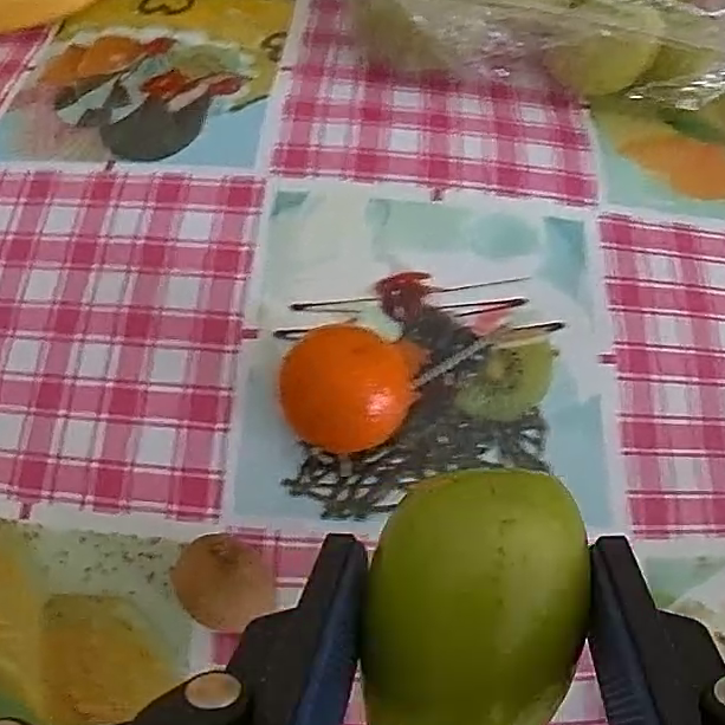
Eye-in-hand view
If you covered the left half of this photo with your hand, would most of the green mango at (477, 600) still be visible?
yes
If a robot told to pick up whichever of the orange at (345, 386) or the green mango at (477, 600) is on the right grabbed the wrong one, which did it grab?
the orange
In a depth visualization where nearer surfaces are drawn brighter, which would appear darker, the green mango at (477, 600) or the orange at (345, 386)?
the orange
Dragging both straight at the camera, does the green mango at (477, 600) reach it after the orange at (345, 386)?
no
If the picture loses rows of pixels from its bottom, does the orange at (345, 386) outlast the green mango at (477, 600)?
yes
